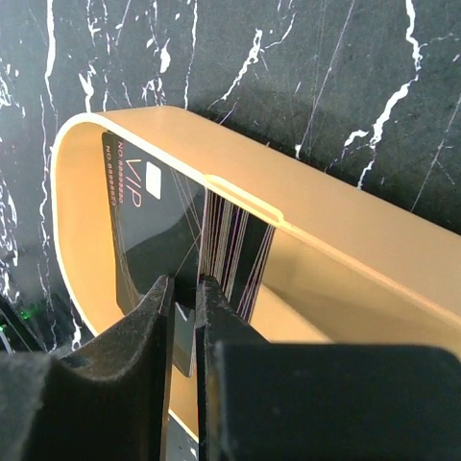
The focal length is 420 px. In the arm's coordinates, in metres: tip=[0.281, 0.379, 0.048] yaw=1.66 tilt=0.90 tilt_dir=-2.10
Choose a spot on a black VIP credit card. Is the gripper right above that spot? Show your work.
Black VIP credit card: at (185, 235)
Going straight down, the gripper lands at: (243, 257)
Offset right in the image ≈ 0.005 m, ignoring height (the point only appears left of the landing spot because of the viewpoint)
Offset up in the image ≈ 0.022 m
Image right, in the arm's axes = (cos(yaw), sin(yaw)) = (cos(1.66), sin(1.66)) = (-0.089, 0.996)
Image up, in the arm's axes = (-sin(yaw), cos(yaw)) = (-0.996, -0.089)
Move = offset right × image right + offset up × image up = 0.005 × (-0.089, 0.996) + 0.022 × (-0.996, -0.089) = (-0.022, 0.003) m
Goal = tip + move = (0.281, 0.379) + (-0.022, 0.003) = (0.259, 0.382) m
Distance to move = √((-0.022)² + 0.003²) = 0.022 m
Lined up (within 0.02 m)? 0.022 ≥ 0.02, so no
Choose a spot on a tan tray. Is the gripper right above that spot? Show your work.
Tan tray: at (378, 279)
Going straight down, the gripper lands at: (243, 257)
Offset right in the image ≈ 0.070 m
Offset up in the image ≈ 0.034 m, ignoring height (the point only appears below the landing spot because of the viewpoint)
Image right, in the arm's axes = (cos(yaw), sin(yaw)) = (cos(1.66), sin(1.66)) = (-0.089, 0.996)
Image up, in the arm's axes = (-sin(yaw), cos(yaw)) = (-0.996, -0.089)
Move = offset right × image right + offset up × image up = 0.070 × (-0.089, 0.996) + 0.034 × (-0.996, -0.089) = (-0.040, 0.067) m
Goal = tip + move = (0.281, 0.379) + (-0.040, 0.067) = (0.241, 0.446) m
Distance to move = √((-0.040)² + 0.067²) = 0.078 m
Lined up (within 0.02 m)? 0.078 ≥ 0.02, so no
